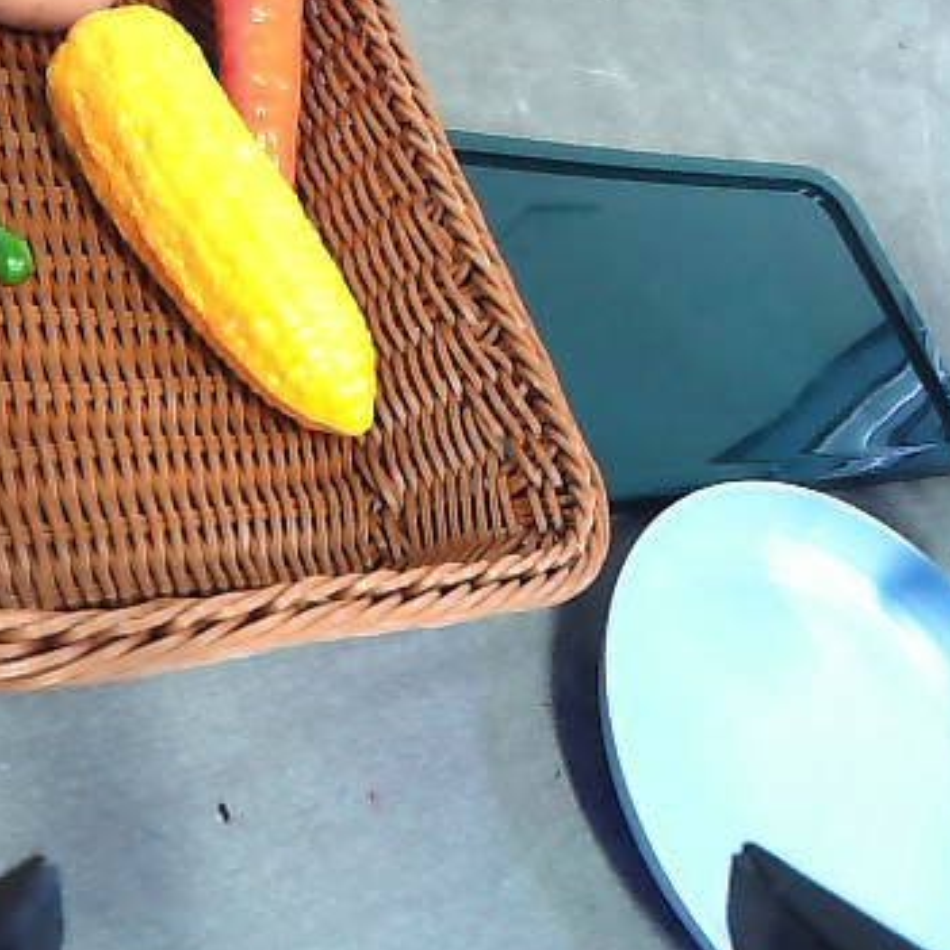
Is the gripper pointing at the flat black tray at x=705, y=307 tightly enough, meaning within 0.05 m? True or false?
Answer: False.
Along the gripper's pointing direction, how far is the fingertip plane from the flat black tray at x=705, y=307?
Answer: Around 40.9 cm.
